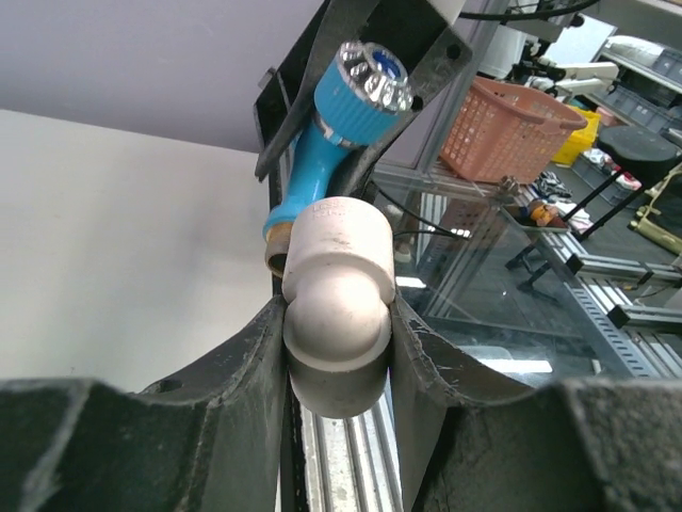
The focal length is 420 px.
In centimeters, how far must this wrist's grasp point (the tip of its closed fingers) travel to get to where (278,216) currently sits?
4.8

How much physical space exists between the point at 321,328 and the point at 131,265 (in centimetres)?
41.2

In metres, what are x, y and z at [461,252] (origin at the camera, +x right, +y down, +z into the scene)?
(0.190, -0.007, 0.671)

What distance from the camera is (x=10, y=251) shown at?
42.5cm

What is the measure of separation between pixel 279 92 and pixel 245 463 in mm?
198

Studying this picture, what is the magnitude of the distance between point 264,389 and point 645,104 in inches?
186.98

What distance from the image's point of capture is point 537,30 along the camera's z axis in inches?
33.88

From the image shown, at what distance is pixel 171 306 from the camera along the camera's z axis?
16.97 inches

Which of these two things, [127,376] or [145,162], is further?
[145,162]

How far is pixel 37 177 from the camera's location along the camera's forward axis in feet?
1.708

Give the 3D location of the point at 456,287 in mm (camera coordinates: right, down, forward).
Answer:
(162, 44, 597)

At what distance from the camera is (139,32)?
624mm

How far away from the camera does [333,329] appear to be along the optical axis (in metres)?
0.114

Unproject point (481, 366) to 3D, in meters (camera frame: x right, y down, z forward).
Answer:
(0.029, 0.023, 0.086)

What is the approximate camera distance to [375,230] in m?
0.136

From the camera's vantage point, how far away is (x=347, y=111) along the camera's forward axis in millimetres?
169

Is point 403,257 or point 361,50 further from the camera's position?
point 403,257

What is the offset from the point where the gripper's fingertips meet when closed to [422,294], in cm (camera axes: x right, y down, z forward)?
(10.8, 3.3, 41.3)

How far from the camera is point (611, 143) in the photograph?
174.7 cm

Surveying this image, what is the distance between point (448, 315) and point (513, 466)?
51.5 centimetres

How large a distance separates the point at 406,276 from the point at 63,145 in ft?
1.715

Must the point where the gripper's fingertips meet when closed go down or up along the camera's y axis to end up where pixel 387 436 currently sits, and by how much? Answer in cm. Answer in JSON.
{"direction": "down", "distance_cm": 15.1}

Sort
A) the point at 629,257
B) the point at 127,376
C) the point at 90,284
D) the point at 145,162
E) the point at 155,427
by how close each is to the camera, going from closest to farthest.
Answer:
the point at 155,427 < the point at 127,376 < the point at 90,284 < the point at 145,162 < the point at 629,257

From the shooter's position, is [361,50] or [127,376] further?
[127,376]

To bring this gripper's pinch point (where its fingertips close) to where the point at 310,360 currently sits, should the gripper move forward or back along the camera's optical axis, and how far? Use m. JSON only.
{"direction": "back", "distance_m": 0.031}

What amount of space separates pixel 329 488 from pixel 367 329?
28.2cm

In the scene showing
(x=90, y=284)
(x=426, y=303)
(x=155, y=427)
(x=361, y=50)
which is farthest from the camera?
(x=426, y=303)
